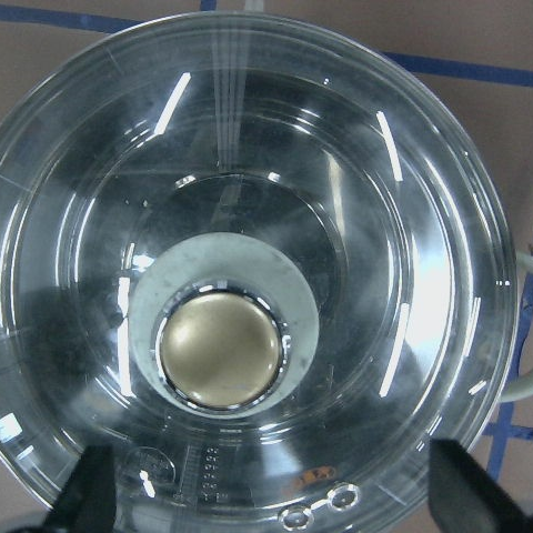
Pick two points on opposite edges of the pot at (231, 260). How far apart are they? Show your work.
Physical size ≈ 24.2 cm
Opposite edges: (25, 483), (437, 100)
Apparent size = √((437 - 25)² + (483 - 100)²) = 563 px
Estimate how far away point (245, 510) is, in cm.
23.8
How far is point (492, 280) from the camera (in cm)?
22.0
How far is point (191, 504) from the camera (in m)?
0.242
